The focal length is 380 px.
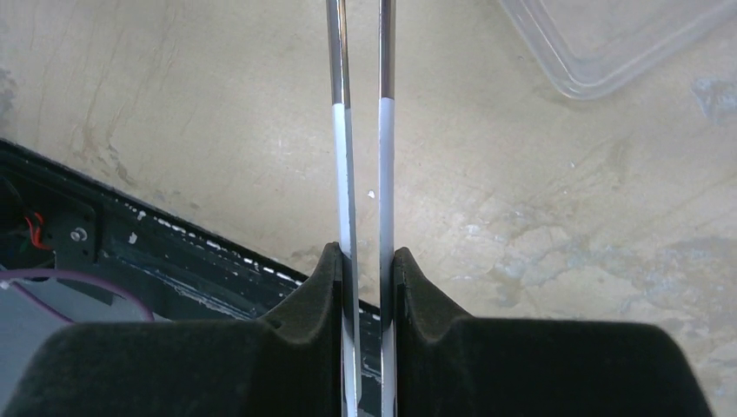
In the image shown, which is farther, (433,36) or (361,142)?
(361,142)

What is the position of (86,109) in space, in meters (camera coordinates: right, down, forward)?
(-0.249, -0.089, 0.318)

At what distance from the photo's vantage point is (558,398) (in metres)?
0.030

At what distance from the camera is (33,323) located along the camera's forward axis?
0.433m

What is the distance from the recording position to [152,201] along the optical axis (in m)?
0.342

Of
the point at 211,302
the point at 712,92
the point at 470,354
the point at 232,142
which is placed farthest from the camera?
the point at 211,302

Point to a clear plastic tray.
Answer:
(600, 52)

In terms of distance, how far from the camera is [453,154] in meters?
0.269

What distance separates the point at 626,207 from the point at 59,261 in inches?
20.43

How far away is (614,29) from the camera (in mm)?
221

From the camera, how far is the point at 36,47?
1.001 feet

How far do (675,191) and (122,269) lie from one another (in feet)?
1.563

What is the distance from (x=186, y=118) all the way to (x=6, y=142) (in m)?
0.208

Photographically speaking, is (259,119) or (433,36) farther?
(259,119)

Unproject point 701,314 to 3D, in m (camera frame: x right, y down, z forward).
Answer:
(0.243, 0.075, 0.276)

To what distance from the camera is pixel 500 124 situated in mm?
255

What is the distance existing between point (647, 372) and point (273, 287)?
0.339 metres

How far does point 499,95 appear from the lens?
0.248 m
